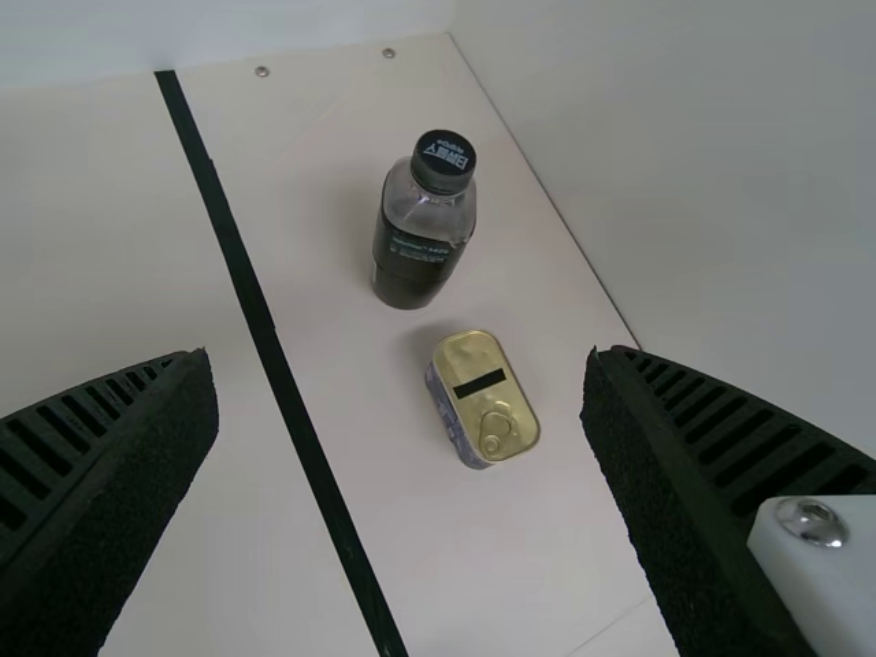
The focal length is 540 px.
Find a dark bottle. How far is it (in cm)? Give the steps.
Location: (422, 226)
Edges: (377, 211), (474, 229)
Size in pixels = sqrt((474 - 377)^2 + (229 - 211)^2) = 99 px
True size: about 6.8 cm
Distance from the camera = focal length * true size / size in pixels = 540 * 6.8 / 99 = 37.1 cm
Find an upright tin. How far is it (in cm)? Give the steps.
Location: (481, 397)
Edges: (447, 339), (508, 458)
Size in pixels = sqrt((508 - 447)^2 + (458 - 339)^2) = 134 px
True size: about 9.9 cm
Distance from the camera = focal length * true size / size in pixels = 540 * 9.9 / 134 = 39.9 cm
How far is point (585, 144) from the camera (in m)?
0.492
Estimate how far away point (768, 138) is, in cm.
34.6
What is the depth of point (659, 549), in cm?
7.9
